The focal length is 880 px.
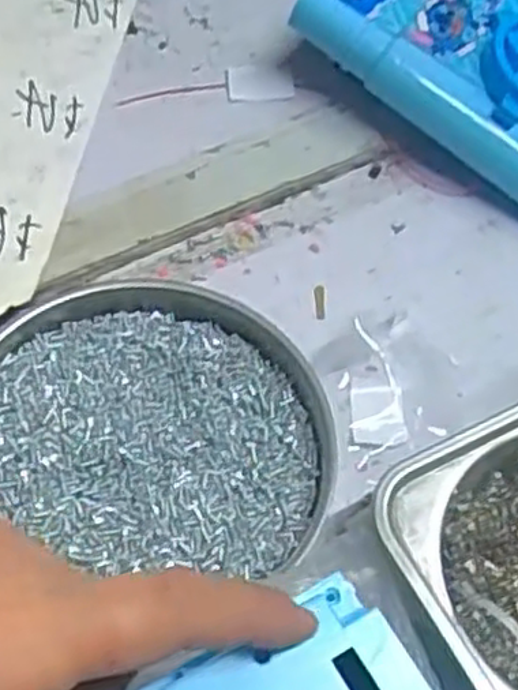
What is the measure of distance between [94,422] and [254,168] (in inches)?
5.63

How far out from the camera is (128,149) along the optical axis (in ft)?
1.33

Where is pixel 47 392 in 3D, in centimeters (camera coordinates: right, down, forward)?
(-7.9, 1.8, 32.9)

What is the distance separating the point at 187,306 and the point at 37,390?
6.7 cm

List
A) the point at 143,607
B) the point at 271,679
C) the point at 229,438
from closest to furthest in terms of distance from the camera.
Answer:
the point at 143,607 → the point at 271,679 → the point at 229,438

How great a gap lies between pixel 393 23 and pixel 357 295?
0.12m

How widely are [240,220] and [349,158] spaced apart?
0.198ft

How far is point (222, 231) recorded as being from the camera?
0.39 m

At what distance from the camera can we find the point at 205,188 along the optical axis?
0.40 metres

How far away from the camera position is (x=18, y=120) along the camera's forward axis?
0.41 m

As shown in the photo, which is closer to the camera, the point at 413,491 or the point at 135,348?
the point at 413,491

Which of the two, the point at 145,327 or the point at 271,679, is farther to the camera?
the point at 145,327

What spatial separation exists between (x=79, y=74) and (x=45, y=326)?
0.481 ft

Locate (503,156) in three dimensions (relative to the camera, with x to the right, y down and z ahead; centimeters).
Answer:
(10.4, -7.9, 39.2)

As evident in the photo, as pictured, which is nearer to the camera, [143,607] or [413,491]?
[143,607]

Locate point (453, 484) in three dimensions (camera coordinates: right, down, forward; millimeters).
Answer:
(64, 46, 291)

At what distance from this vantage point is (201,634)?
7.91 inches

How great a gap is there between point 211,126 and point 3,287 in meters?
0.12

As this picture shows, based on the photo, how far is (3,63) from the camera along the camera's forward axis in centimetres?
42.4

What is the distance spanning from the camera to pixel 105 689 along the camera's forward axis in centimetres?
23.0

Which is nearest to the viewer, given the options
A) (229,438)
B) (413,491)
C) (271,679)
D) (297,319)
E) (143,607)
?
(143,607)

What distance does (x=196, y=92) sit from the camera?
0.43 metres

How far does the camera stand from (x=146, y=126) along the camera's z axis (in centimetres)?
41.5
